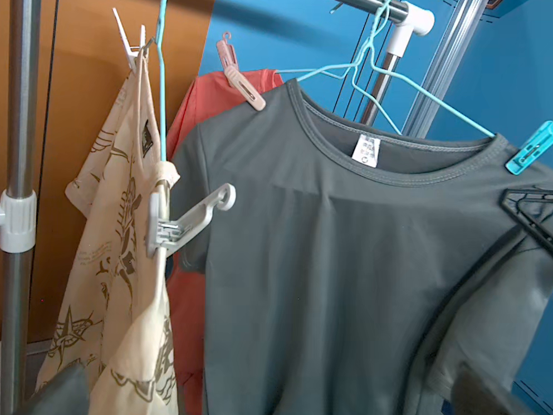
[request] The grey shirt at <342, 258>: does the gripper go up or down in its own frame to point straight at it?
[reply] down
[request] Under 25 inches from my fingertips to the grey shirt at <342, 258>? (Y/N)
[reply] Y
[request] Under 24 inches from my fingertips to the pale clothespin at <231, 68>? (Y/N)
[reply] Y
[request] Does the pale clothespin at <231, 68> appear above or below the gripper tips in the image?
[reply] above
